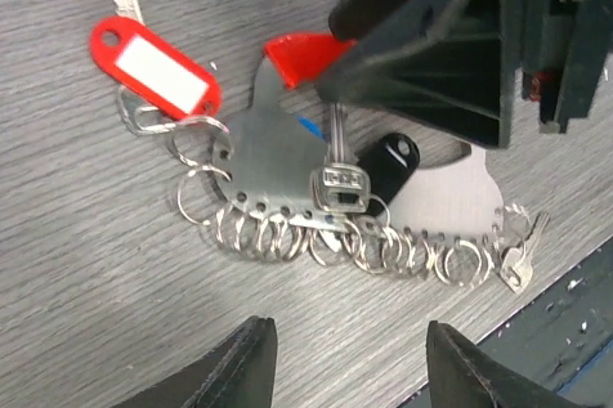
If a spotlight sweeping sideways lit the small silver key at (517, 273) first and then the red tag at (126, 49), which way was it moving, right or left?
left
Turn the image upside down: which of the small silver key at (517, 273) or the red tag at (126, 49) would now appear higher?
the small silver key
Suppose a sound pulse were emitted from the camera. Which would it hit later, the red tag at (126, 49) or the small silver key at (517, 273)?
the small silver key
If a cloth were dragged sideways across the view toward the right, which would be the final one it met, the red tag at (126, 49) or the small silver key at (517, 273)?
the small silver key
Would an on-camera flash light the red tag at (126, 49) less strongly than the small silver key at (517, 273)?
no
